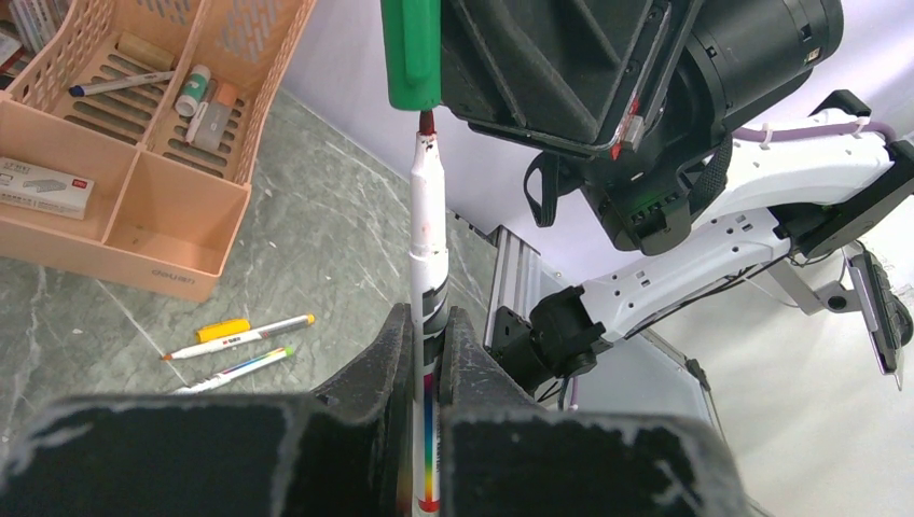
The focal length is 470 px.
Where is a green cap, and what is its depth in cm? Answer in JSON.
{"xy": [417, 26], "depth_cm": 8.5}
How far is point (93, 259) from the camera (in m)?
0.346
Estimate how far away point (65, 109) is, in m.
0.426
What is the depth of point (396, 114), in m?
0.719
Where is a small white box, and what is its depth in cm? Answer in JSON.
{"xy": [49, 191], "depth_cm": 33.7}
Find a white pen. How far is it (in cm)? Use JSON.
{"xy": [300, 322], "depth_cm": 44.6}
